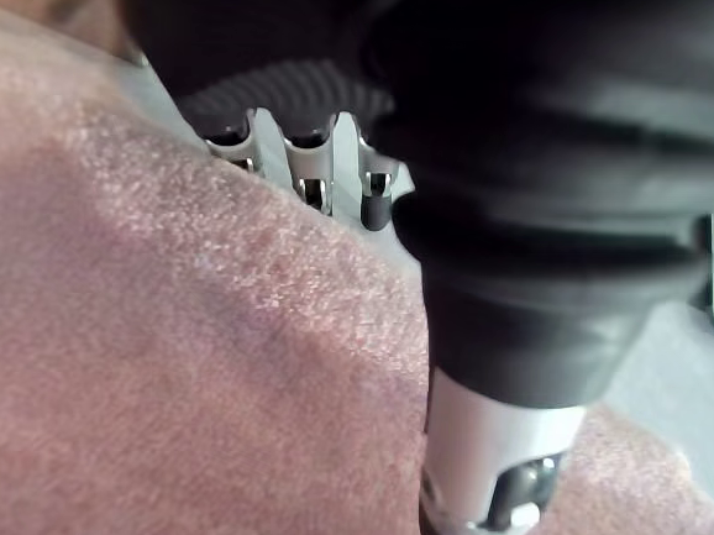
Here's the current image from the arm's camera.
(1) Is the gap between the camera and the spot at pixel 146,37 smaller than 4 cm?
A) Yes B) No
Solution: B
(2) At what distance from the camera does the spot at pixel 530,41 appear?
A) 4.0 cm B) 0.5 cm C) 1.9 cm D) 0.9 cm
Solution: A
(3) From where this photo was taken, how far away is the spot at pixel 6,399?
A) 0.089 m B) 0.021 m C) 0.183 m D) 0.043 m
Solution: A
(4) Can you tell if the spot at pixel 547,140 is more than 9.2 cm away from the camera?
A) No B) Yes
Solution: A
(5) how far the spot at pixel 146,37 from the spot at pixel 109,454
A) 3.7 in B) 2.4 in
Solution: A
